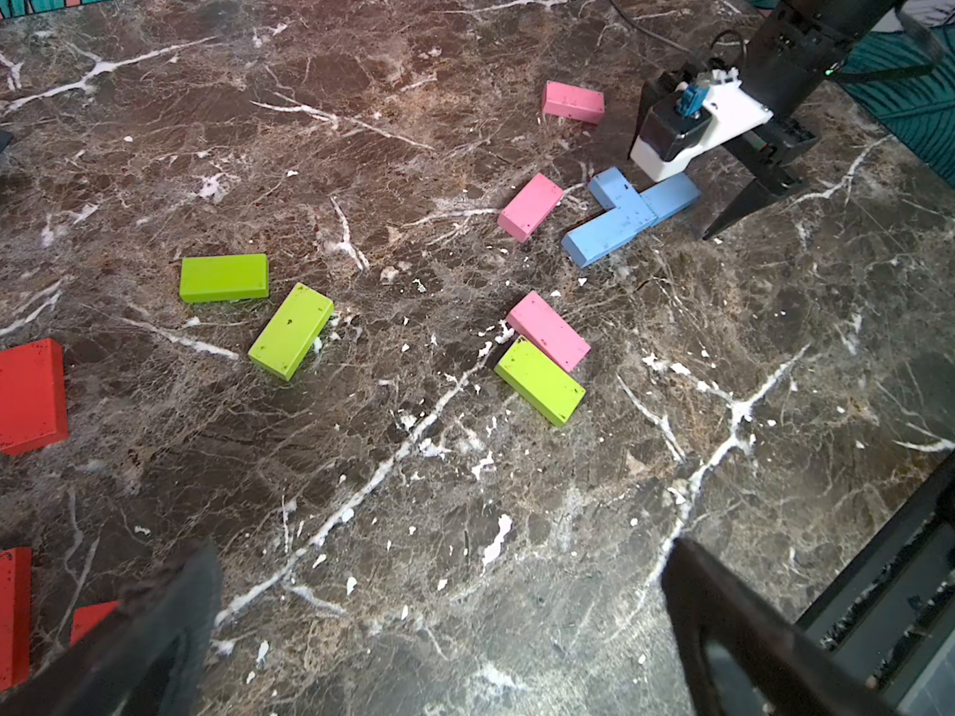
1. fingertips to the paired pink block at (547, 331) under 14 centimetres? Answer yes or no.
No
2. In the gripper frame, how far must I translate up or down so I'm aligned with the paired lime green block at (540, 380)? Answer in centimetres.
Down: 10.7 centimetres
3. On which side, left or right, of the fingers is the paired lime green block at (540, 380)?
Right
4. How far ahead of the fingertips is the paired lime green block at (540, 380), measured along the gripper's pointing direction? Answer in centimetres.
20.9 centimetres
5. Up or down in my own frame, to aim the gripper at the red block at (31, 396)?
Down
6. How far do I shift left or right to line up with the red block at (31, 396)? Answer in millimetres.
Left: 249 millimetres
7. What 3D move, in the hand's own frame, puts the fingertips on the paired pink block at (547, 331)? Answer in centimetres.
Right: 8.2 centimetres, down: 8.7 centimetres, forward: 24.0 centimetres
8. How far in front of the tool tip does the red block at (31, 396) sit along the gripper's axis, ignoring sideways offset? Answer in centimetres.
16.4 centimetres
